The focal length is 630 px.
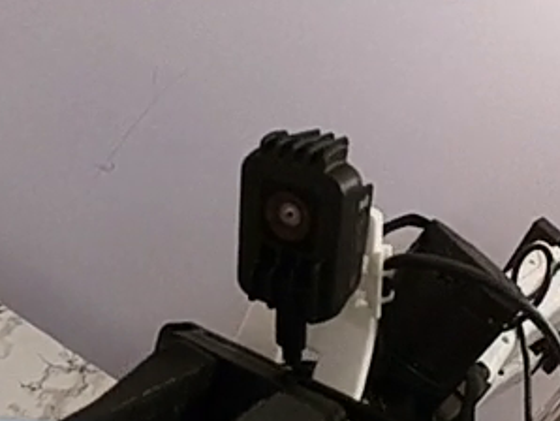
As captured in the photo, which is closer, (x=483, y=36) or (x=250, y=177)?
(x=250, y=177)

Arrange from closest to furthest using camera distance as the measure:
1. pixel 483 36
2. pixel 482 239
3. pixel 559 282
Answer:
pixel 559 282
pixel 483 36
pixel 482 239

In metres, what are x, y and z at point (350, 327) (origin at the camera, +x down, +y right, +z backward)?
(0.039, 0.024, -0.208)

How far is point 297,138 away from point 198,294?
0.50m

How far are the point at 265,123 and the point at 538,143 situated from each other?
0.28 metres

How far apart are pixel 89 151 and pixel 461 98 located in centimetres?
37.7

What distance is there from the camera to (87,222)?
0.65 m

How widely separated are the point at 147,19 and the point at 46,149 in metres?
0.17

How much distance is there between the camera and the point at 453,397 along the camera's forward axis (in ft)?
1.01

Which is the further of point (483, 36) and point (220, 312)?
point (220, 312)

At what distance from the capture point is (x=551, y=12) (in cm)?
57.5

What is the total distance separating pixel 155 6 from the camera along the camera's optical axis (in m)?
0.60

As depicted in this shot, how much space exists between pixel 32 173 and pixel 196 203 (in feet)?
0.59

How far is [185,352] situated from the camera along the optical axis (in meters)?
0.21

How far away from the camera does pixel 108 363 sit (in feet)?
2.27

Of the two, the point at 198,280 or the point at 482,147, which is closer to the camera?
the point at 482,147

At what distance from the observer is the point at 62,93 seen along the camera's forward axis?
0.62m

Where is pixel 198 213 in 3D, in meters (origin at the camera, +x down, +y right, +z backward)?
(0.003, -0.083, -0.645)

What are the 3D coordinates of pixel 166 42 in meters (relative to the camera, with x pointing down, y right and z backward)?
(-0.166, -0.110, -0.604)

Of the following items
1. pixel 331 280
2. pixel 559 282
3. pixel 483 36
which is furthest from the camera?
pixel 483 36

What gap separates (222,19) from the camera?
0.60m

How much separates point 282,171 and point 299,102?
17.24 inches

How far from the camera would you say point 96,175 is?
64.0 centimetres
